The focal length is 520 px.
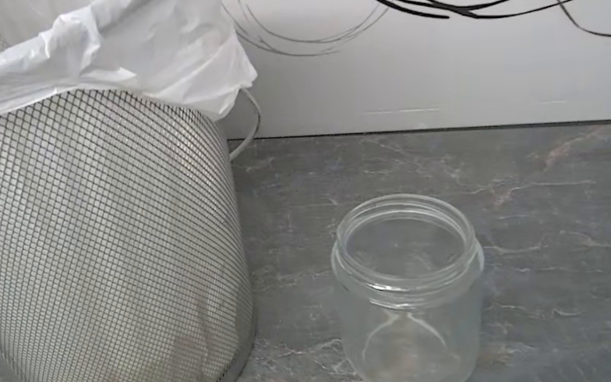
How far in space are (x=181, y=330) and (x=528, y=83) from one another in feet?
1.457

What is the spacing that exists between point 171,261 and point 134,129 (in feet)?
0.298

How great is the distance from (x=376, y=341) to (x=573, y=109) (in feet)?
1.232

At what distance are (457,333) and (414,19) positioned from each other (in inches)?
13.73

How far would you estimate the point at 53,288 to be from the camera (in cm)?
26.4

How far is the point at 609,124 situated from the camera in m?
0.619

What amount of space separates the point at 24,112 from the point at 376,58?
0.477 metres

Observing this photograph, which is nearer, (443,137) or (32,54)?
(32,54)

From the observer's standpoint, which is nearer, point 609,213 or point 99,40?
point 99,40

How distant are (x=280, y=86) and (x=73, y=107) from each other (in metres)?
0.465

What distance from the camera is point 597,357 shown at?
40.2 centimetres

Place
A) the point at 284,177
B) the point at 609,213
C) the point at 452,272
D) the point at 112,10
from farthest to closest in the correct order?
the point at 284,177 → the point at 609,213 → the point at 452,272 → the point at 112,10

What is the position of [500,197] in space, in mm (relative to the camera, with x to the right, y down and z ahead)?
(157, 7, 531)

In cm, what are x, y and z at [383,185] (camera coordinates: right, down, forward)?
(6.8, -0.4, 56.6)

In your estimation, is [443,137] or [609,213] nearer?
[609,213]

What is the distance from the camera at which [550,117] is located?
24.90 inches

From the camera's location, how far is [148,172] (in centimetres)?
26.4

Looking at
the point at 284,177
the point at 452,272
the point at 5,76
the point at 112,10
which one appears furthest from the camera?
the point at 284,177

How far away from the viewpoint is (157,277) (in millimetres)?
302

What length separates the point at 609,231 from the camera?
1.597 ft

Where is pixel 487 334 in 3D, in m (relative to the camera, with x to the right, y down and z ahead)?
(0.118, 0.095, 0.419)

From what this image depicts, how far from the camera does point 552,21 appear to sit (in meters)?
0.586

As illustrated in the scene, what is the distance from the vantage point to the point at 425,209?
0.377 m
